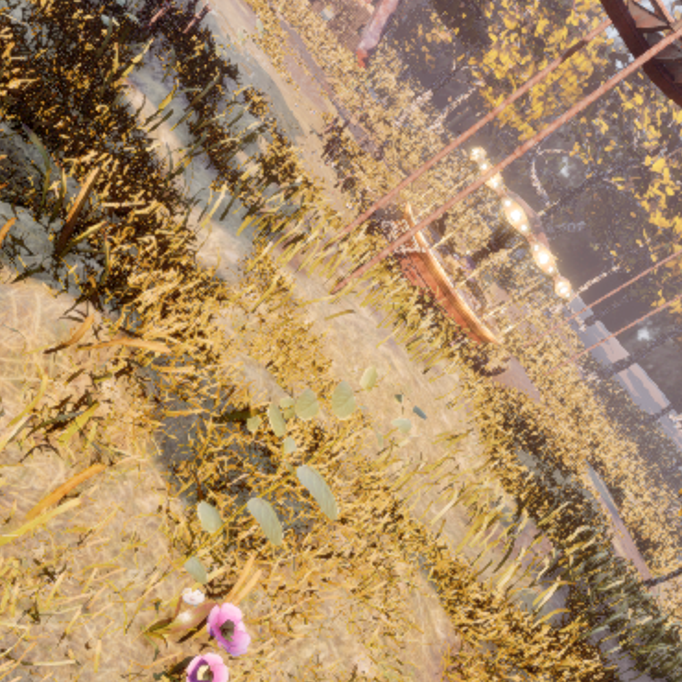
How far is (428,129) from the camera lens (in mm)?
80712

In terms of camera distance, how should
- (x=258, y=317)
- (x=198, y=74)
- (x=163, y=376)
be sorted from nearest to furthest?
(x=163, y=376), (x=258, y=317), (x=198, y=74)

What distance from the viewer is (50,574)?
415 centimetres

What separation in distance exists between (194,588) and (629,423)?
70.9m

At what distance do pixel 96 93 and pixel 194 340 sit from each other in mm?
6944

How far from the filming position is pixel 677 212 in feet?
152

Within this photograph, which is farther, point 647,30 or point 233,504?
point 647,30

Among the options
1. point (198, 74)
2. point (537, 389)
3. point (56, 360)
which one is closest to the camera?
point (56, 360)

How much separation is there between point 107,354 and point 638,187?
5165cm

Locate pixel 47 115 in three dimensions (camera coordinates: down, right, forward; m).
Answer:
(-2.63, -3.51, 7.43)

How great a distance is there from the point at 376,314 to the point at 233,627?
12937 millimetres

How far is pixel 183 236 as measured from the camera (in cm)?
1189

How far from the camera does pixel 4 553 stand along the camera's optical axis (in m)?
4.08

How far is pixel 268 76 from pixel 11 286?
21.9 metres

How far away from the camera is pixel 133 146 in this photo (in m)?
12.1

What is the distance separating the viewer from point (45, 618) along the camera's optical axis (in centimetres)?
398

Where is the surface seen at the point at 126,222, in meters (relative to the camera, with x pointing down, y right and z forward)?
(-1.29, -2.41, 6.84)

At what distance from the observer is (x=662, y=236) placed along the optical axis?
53.1 m

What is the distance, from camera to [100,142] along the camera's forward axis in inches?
426

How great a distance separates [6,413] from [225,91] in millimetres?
16459

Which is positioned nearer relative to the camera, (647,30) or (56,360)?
(56,360)

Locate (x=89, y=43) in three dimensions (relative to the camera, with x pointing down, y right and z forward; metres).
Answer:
(-5.52, -4.76, 11.91)

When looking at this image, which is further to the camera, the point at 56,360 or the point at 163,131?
the point at 163,131
